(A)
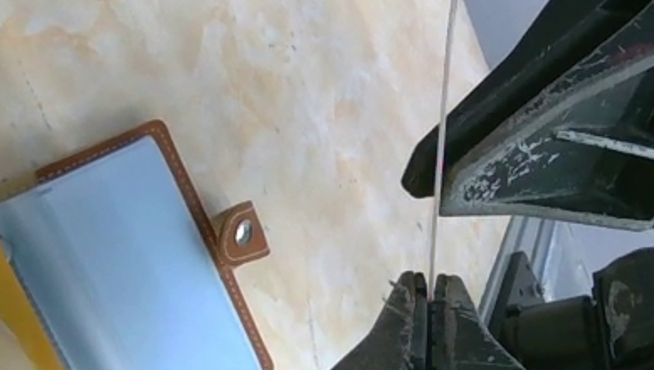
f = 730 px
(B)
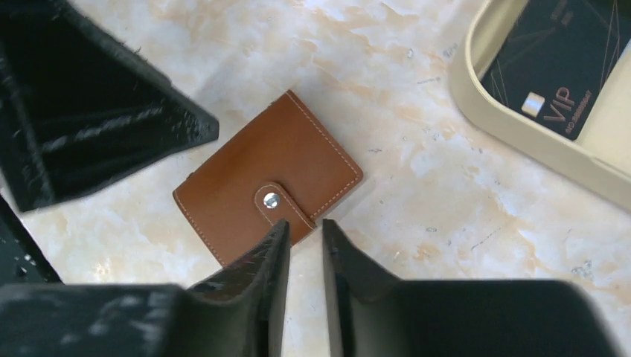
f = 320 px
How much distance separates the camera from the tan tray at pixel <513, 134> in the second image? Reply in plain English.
173 millimetres, roughly.
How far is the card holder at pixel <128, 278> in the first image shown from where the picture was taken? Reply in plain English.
About 227 millimetres.
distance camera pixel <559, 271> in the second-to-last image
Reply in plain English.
691 millimetres.
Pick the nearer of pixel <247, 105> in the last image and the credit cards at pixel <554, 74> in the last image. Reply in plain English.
That's the credit cards at pixel <554, 74> in the last image.
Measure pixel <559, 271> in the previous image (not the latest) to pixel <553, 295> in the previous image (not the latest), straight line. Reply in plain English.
I'd say 39 millimetres.
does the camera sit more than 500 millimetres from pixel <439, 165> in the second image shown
No.
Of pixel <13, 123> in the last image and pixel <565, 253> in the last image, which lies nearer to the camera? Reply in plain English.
It looks like pixel <13, 123> in the last image is nearer.
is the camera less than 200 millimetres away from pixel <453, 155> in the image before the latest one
Yes.
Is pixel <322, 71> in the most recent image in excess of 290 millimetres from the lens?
No.
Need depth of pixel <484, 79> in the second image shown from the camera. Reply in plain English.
Somewhere near 178 millimetres.
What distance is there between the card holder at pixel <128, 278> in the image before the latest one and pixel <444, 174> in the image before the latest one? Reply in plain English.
That's roughly 108 millimetres.
